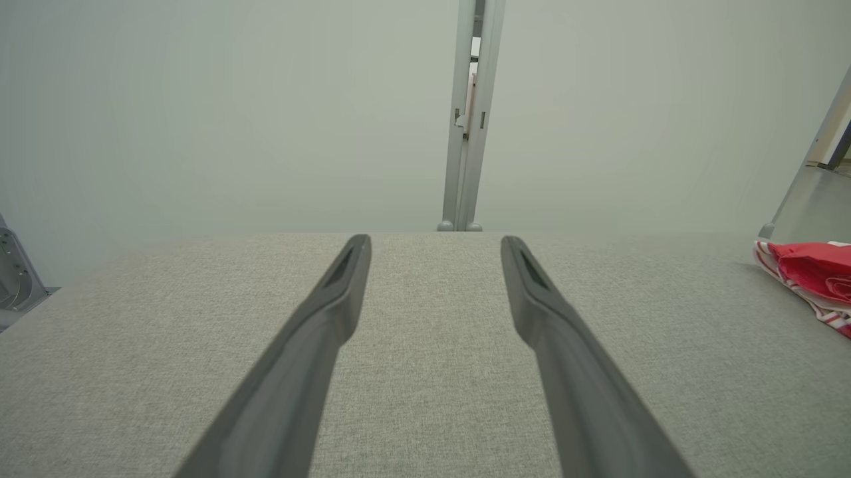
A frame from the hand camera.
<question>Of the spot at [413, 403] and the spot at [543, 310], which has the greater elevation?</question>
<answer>the spot at [543, 310]</answer>
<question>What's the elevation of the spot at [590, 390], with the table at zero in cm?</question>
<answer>16.2 cm</answer>
